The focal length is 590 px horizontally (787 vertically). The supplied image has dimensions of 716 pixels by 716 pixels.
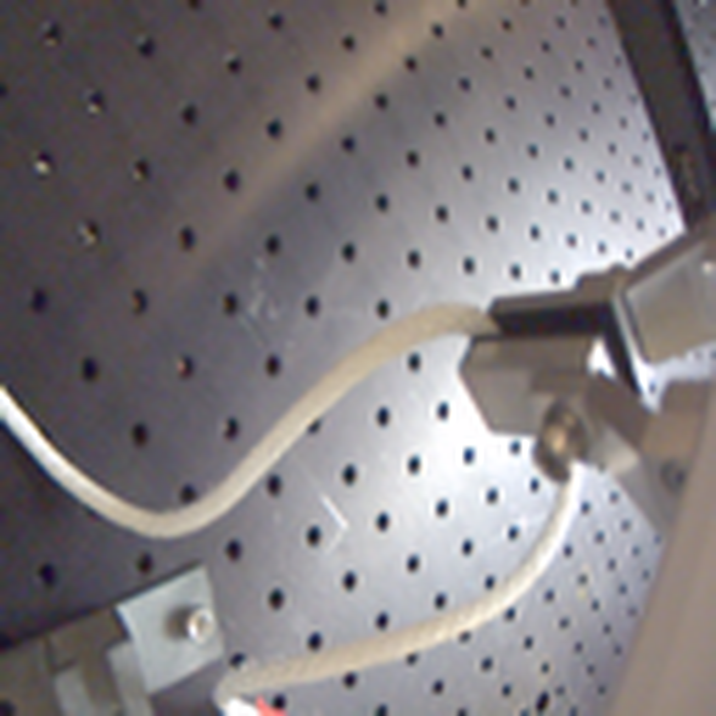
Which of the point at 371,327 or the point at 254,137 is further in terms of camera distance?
the point at 371,327

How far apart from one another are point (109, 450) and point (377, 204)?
0.14 metres

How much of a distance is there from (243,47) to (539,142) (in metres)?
0.17

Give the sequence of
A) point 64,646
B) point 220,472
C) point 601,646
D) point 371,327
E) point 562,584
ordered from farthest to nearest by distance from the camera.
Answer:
point 601,646 > point 562,584 > point 371,327 > point 220,472 > point 64,646

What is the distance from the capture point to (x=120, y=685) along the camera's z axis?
0.16m

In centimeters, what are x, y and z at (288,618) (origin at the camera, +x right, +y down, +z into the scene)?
(-3.0, 7.6, 22.4)

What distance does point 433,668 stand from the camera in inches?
10.61

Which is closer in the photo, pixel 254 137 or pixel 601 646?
pixel 254 137

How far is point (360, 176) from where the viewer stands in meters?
0.24

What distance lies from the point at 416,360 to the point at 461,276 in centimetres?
3.7

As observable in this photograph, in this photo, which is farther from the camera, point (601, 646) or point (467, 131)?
point (601, 646)

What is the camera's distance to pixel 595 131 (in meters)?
0.34

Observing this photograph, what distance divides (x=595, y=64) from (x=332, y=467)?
265 millimetres

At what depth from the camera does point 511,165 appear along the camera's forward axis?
0.29 m

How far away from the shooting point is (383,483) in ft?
0.82

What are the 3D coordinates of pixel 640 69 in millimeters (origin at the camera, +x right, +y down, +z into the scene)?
(279, -222, 521)

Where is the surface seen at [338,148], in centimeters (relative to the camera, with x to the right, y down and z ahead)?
(-1.0, -6.6, 23.4)

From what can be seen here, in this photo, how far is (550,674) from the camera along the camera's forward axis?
1.065 ft

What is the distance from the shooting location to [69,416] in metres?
0.18

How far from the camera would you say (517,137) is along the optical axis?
298 mm

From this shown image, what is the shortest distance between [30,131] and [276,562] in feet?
0.49

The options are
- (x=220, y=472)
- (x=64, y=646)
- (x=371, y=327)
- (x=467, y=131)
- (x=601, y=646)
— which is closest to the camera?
(x=64, y=646)

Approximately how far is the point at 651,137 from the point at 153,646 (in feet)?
1.31
